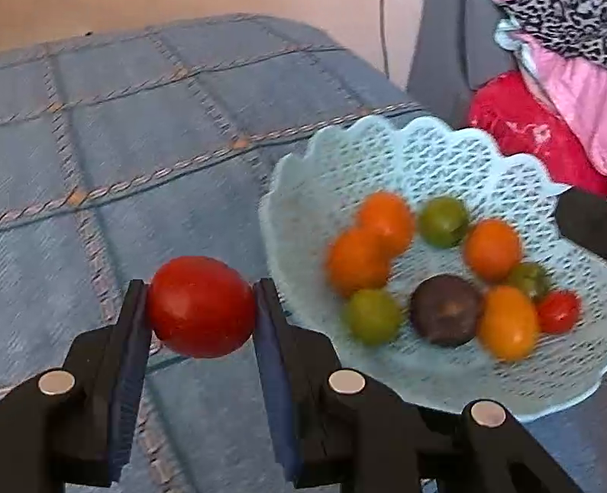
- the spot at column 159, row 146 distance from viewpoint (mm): 336
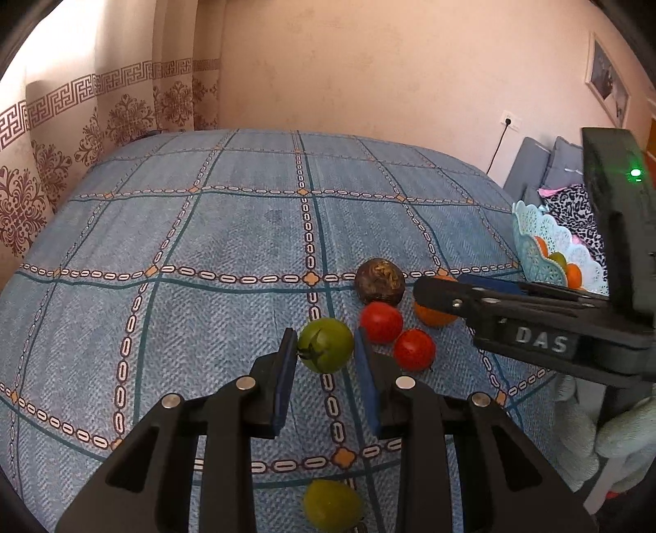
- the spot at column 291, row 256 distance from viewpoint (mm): 204
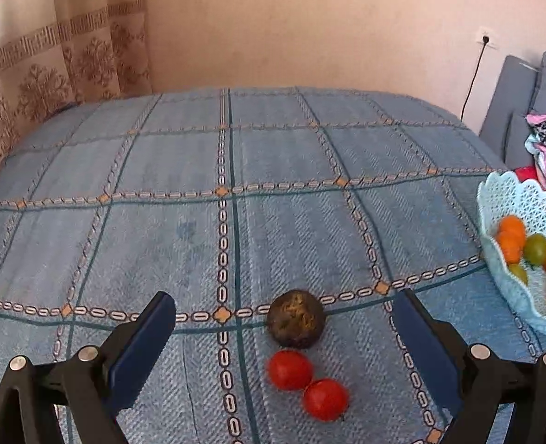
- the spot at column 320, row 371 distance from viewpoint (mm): 168
